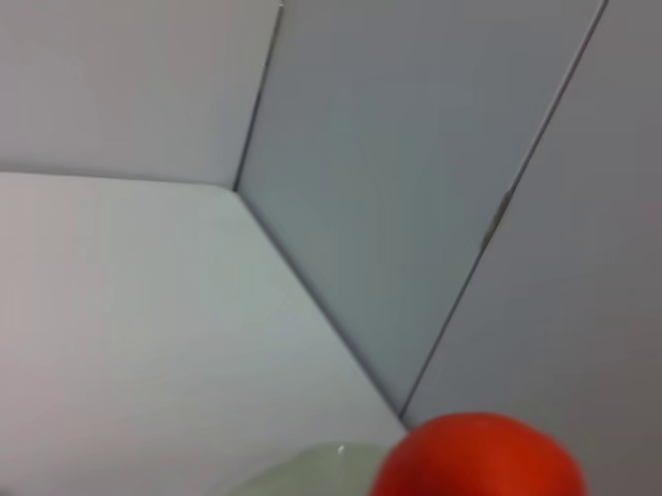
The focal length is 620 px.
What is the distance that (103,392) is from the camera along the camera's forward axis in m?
0.44

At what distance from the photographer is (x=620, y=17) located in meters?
0.36

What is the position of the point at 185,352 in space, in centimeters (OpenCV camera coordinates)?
(-12.1, 8.2, 50.0)

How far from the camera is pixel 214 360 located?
0.50 meters

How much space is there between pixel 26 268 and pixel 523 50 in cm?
42.4

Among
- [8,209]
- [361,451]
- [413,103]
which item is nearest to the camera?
[361,451]

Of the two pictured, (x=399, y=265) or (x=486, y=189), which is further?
(x=399, y=265)

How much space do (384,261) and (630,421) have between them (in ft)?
0.80

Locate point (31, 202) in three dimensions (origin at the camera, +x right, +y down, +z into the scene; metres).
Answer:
(-0.297, -0.046, 0.613)

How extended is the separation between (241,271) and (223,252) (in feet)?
0.12

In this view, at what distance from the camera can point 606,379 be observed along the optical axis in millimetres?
365

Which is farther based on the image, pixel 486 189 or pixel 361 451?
pixel 486 189

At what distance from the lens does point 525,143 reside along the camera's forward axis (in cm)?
41.9

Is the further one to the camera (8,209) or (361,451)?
(8,209)

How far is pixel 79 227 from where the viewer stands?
601 millimetres

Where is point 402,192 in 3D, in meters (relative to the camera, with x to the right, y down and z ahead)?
(0.054, -0.048, 0.525)

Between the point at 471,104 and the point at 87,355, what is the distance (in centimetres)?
33.6

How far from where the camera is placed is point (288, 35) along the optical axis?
0.70 meters

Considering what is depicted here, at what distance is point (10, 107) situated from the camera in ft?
2.05

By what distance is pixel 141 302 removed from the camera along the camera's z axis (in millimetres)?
536

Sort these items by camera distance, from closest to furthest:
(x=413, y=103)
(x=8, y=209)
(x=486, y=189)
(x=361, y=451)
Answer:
(x=361, y=451) < (x=486, y=189) < (x=413, y=103) < (x=8, y=209)

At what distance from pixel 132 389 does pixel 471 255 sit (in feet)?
0.86

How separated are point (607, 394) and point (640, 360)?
0.098ft
